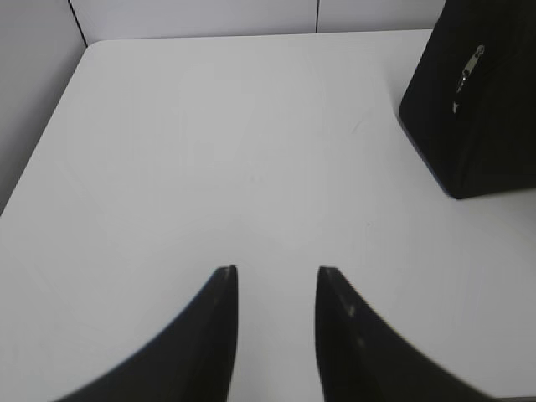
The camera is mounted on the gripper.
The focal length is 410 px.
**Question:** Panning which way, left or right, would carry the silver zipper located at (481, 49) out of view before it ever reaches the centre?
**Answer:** left

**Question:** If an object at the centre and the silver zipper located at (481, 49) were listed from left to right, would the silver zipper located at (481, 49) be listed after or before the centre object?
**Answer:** after

